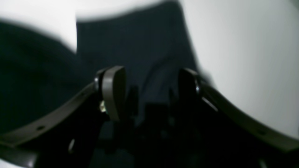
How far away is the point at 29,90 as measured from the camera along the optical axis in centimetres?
17.9

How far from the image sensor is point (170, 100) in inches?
8.51

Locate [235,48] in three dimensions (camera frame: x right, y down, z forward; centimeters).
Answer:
(16.7, -7.1, 24.9)

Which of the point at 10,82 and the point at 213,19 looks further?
the point at 213,19

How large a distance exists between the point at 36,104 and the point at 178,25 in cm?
25.6

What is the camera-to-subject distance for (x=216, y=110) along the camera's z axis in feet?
0.223

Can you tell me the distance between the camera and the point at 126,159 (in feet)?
0.640

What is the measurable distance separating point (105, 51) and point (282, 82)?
1.185 ft

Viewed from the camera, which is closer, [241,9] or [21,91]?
[21,91]

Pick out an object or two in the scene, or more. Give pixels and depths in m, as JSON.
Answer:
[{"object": "dark T-shirt", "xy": [131, 42], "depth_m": 0.212}]

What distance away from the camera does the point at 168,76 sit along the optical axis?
0.720 ft

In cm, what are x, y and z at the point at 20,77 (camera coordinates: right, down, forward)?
(-18.3, -1.0, 17.9)

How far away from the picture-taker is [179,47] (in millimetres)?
228

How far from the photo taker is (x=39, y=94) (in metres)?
0.181

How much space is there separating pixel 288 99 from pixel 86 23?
0.420m

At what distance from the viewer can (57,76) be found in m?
0.188

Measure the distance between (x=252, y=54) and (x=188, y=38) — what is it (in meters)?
0.141
